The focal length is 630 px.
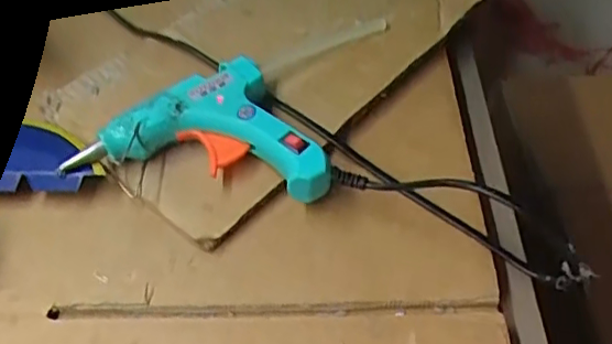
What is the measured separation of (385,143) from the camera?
0.386 meters

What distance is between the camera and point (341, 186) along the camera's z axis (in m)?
0.341

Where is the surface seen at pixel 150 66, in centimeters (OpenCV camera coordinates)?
(-9.9, -6.7, 40.2)

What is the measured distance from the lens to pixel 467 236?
333 millimetres

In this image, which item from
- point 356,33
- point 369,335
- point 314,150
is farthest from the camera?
point 356,33

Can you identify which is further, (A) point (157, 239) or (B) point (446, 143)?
(B) point (446, 143)

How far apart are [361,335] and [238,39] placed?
0.232m

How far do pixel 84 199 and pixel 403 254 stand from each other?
178 millimetres

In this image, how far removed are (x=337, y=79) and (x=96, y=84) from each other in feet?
0.503

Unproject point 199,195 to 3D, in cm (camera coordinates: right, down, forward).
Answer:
(-5.8, 1.3, 34.5)

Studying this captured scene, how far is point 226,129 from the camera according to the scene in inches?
13.89

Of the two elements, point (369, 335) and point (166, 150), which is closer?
point (369, 335)

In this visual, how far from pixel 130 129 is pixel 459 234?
0.612 ft

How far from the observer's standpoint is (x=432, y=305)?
31.6cm

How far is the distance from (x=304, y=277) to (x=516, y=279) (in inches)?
4.24

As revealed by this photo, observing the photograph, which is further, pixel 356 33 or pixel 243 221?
pixel 356 33

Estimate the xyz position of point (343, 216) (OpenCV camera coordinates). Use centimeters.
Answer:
(2.1, 2.4, 34.5)

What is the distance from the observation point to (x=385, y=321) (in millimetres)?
310

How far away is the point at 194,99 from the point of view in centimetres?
35.9

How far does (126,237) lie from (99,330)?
0.172 ft

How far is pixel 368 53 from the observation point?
0.396 metres

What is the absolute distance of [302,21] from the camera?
425 mm

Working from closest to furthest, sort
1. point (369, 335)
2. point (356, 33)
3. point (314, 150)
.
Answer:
point (369, 335), point (314, 150), point (356, 33)
